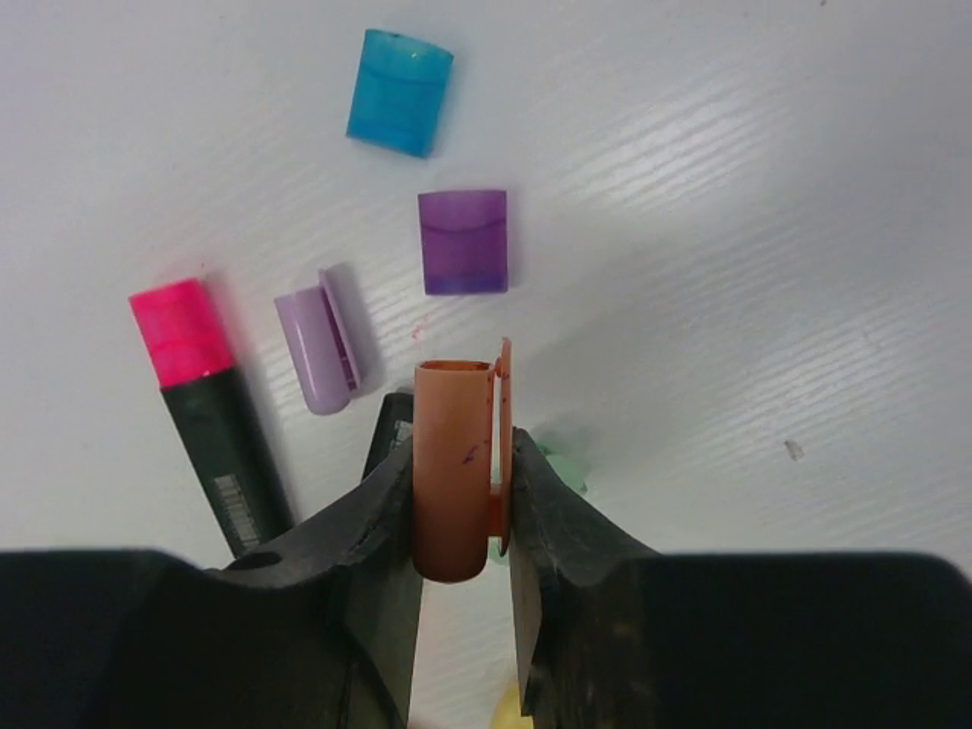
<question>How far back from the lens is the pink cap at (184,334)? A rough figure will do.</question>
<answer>It's about 20 centimeters away.</answer>
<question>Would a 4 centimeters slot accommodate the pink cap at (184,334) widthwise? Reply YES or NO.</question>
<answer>YES</answer>
